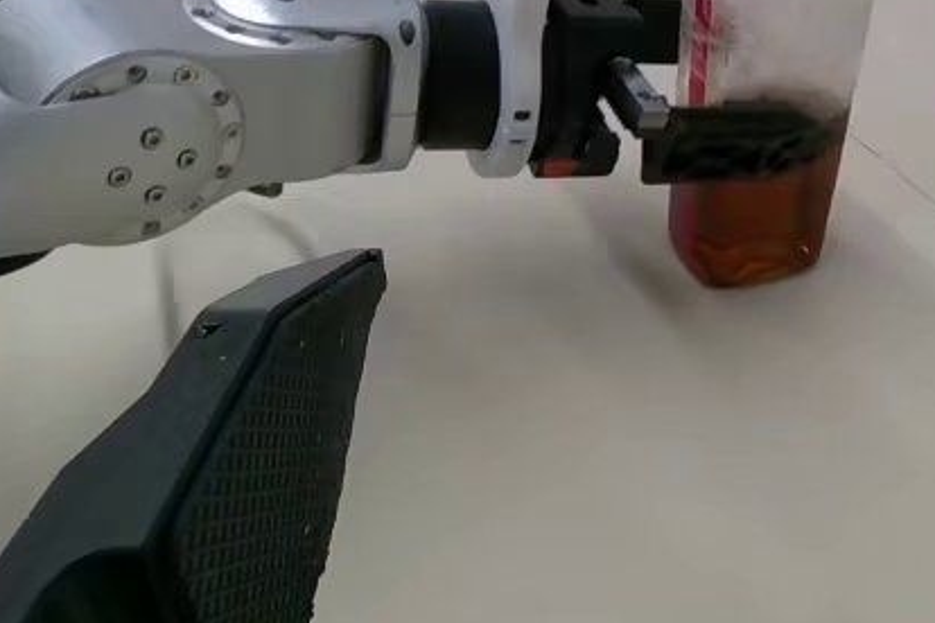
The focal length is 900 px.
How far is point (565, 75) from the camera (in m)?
0.274
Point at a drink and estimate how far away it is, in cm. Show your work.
Pixel: (746, 233)
Opposite edges: (680, 254), (833, 189)
Apparent span = √((833 - 680)² + (254 - 189)²) = 166 px
Real span ≈ 6.2 cm
Distance = focal length · real span / apparent span = 900 · 6.2 / 166 = 33.6 cm
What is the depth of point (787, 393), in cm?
29.0
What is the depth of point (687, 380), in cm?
29.4
